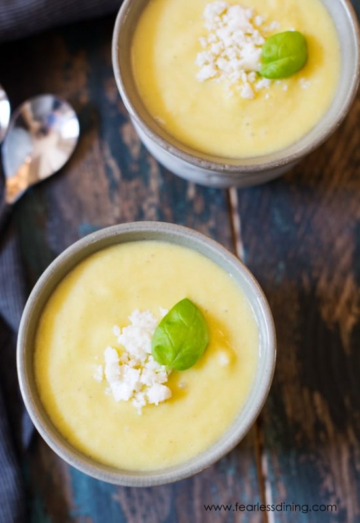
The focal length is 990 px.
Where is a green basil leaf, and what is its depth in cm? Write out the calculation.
Position in the image: (180, 337)
Edge pixels: (168, 368), (193, 303)
Apparent size = sqrt((193 - 168)^2 + (368 - 303)^2) = 70 px
Physical size: about 3.0 cm
Distance from the camera = focal length * physical size / apparent size = 990 * 3.0 / 70 = 42.4 cm
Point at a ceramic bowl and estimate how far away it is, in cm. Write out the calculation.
Position in the image: (141, 235)
Edge pixels: (76, 467), (207, 237)
Apparent size = sqrt((207 - 76)^2 + (467 - 237)^2) = 265 px
Physical size: about 11.7 cm
Distance from the camera = focal length * physical size / apparent size = 990 * 11.7 / 265 = 43.7 cm
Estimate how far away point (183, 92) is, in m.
0.471
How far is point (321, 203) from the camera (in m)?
0.524
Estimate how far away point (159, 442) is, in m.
0.435
